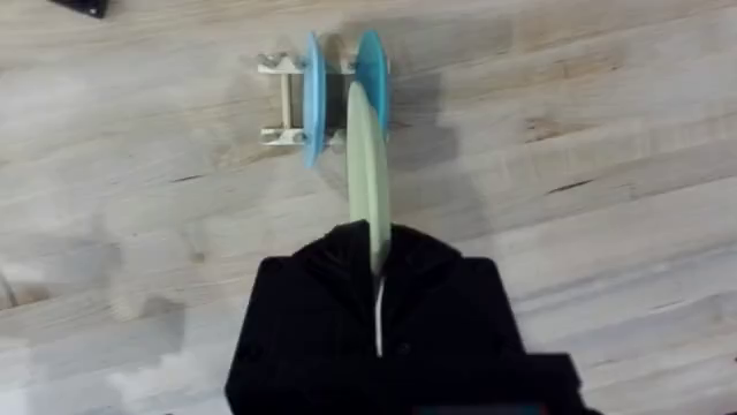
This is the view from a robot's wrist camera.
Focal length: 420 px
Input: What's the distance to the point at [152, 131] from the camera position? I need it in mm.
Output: 418 mm.
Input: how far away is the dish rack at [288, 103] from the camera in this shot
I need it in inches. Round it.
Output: 16 in.
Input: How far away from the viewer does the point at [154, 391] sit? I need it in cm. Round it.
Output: 47 cm.
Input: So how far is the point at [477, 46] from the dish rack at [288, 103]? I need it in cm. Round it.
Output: 20 cm.
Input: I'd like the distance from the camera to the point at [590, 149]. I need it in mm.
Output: 456 mm.
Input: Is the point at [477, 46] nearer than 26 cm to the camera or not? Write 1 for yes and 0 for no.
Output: 0
